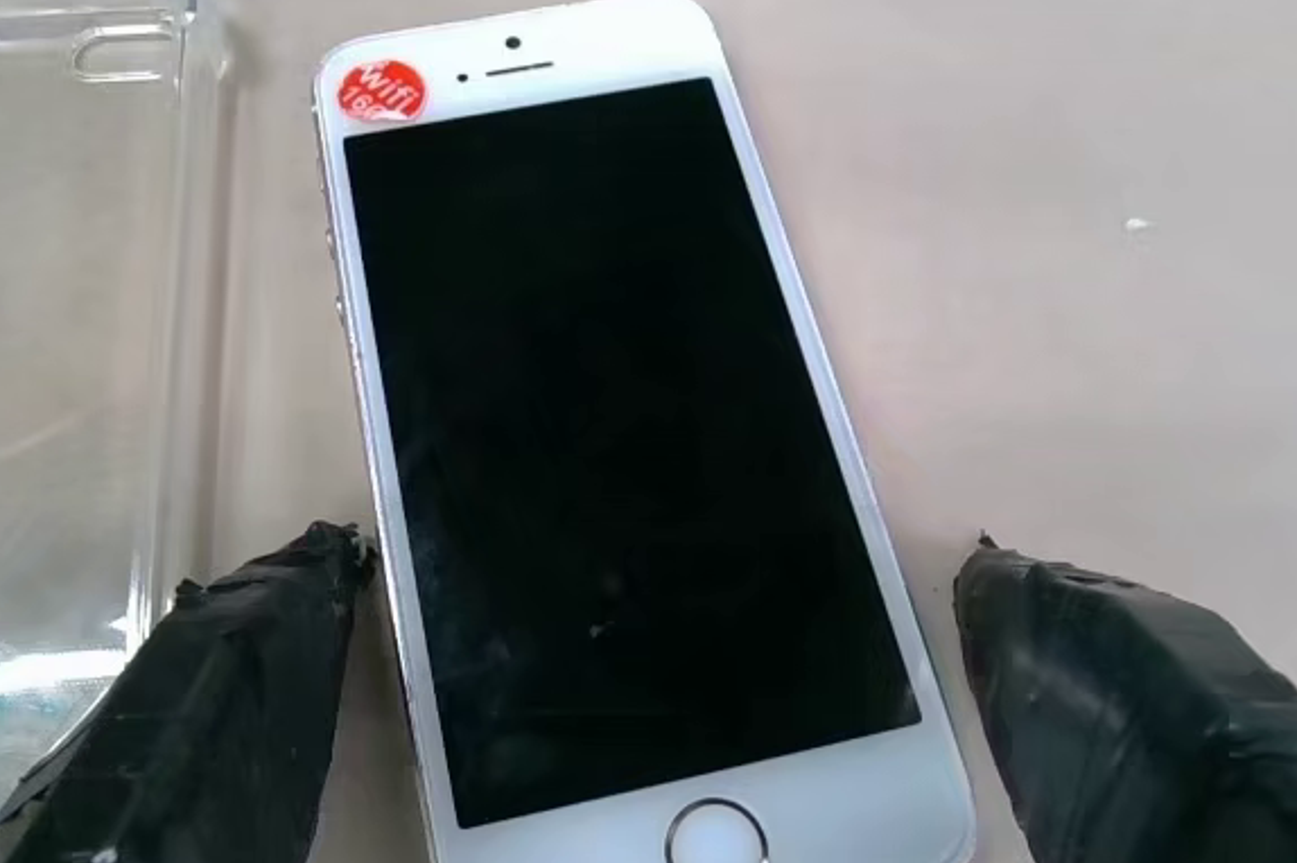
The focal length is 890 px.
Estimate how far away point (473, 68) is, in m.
0.124
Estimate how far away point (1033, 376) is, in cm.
11.6
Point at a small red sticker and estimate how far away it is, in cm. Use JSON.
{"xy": [380, 89], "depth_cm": 12.3}
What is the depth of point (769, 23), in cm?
13.5
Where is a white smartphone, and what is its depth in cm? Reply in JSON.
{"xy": [685, 744], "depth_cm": 9.3}
